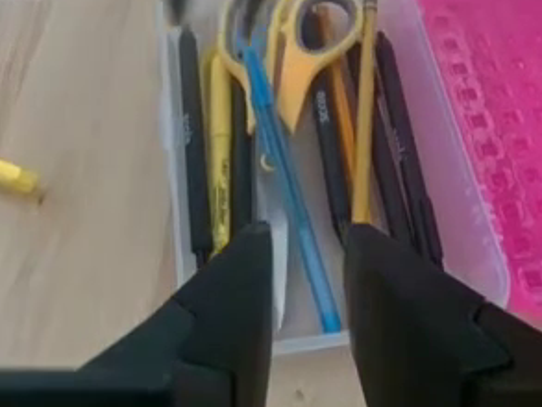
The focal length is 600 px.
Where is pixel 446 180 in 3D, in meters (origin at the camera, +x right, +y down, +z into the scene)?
(0.082, -0.011, 0.285)

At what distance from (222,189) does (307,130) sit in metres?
0.06

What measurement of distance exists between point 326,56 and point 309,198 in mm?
74

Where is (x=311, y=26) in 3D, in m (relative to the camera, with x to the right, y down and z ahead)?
(0.022, -0.095, 0.318)

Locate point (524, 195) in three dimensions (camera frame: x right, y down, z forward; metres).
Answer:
(0.124, -0.005, 0.299)

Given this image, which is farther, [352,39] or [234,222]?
[352,39]

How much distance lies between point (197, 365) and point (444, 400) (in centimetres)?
2.8

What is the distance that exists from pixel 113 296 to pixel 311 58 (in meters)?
0.15

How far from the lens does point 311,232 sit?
280 millimetres

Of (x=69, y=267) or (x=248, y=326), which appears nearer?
(x=248, y=326)

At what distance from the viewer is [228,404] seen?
0.06 meters

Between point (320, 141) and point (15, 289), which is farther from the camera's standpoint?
point (320, 141)

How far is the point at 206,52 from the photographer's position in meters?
0.32

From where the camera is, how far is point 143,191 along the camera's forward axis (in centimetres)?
29.4

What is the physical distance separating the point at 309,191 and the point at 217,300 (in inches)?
8.72

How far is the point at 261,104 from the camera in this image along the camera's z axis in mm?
291

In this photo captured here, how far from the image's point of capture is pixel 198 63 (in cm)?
31.7

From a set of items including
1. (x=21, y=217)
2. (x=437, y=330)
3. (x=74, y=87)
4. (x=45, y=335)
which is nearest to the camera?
(x=437, y=330)

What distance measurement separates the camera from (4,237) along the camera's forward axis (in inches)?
11.11

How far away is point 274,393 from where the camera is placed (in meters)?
0.26

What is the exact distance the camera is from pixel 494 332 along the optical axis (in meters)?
0.07

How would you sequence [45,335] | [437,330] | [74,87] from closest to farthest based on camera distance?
[437,330], [45,335], [74,87]

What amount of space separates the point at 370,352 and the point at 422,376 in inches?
0.75
